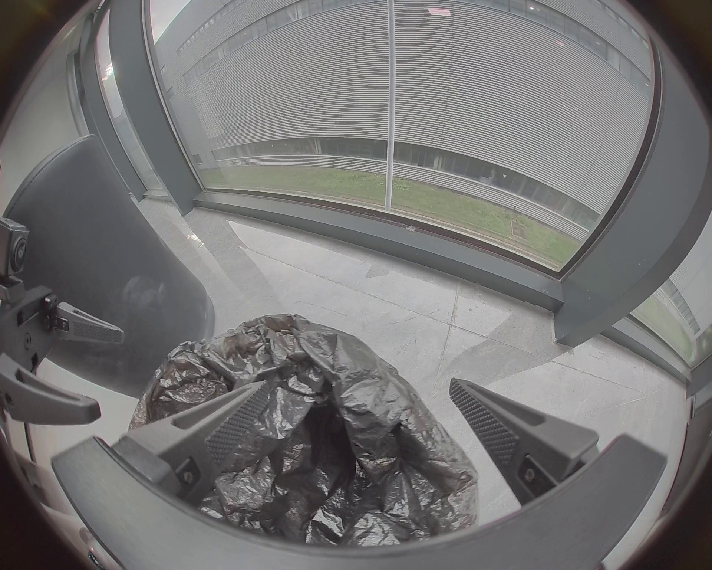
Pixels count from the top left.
does the spot at pixel (382,245) exceed 200 mm in distance from the camera
Yes or no? -> Yes
How far away from the viewer does the spot at pixel (389,303) sit? Reply in plain English. -> The spot at pixel (389,303) sits about 382 mm away.
Quick one: depth of the spot at pixel (438,282)? Reply in plain English. -> Its depth is about 401 mm.
Estimate the distance between the camera and the spot at pixel (210,334). Reply in plain English. -> 344 mm.
